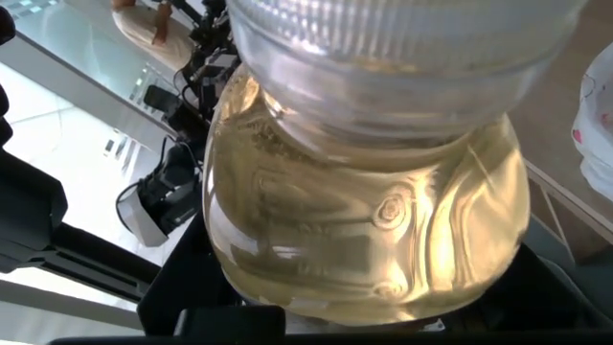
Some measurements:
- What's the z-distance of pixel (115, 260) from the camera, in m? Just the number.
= 0.322
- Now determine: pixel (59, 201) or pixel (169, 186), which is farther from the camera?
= pixel (169, 186)
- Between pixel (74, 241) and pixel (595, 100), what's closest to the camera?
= pixel (74, 241)
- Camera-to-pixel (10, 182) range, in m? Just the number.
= 0.239
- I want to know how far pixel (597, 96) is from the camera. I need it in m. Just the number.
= 0.457
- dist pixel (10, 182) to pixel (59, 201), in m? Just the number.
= 0.040
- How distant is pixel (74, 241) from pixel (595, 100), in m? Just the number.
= 0.684
